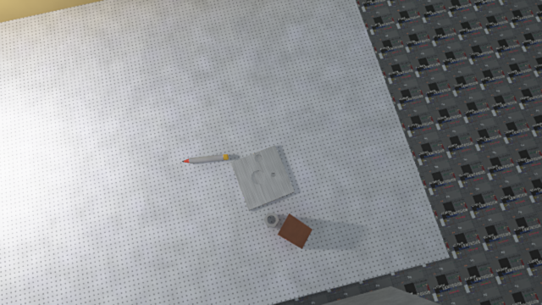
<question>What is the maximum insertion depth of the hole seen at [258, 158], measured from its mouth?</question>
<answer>4 mm</answer>
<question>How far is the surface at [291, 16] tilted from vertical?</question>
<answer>90 degrees</answer>
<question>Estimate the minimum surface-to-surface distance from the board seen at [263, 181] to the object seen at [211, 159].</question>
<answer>11 mm</answer>
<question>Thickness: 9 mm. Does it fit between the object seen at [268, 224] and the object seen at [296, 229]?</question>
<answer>Yes</answer>
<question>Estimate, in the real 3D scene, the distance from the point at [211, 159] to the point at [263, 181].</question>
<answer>170 mm</answer>
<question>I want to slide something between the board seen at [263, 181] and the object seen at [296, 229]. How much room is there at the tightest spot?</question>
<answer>55 mm</answer>
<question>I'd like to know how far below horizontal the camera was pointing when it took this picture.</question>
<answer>75 degrees</answer>
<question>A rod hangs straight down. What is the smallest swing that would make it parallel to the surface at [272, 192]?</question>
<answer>90 degrees</answer>
